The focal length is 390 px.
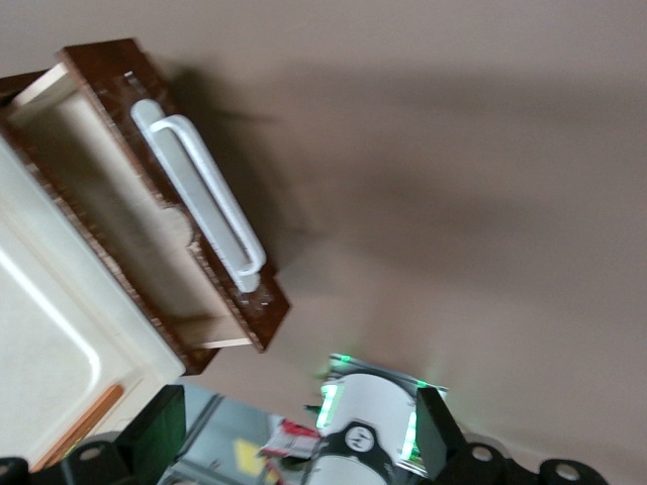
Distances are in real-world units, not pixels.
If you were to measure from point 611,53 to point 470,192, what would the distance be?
0.171m

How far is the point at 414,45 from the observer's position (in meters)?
0.378

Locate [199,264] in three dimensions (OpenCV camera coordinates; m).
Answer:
(-0.124, 0.016, 0.383)

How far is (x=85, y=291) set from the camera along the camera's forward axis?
14.98 inches

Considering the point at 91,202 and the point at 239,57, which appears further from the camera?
the point at 239,57

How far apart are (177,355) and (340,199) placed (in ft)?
0.896

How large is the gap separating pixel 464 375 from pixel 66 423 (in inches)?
20.83

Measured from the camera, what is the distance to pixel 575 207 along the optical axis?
0.411 meters

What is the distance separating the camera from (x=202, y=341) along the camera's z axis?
46.5 cm

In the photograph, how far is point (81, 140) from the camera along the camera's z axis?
402mm

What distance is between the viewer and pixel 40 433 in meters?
0.333

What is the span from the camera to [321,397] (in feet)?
2.650

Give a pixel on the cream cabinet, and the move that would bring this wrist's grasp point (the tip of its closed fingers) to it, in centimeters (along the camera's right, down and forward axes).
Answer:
(41, 344), offset (-24.0, 3.2, 18.1)

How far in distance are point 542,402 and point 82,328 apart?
62.4 centimetres

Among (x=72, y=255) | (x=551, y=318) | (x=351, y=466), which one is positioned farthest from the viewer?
(x=351, y=466)

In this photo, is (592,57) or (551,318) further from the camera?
(551,318)

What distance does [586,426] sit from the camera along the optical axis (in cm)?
58.9

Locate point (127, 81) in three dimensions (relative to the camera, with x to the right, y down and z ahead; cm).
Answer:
(-17.4, -14.6, 34.1)
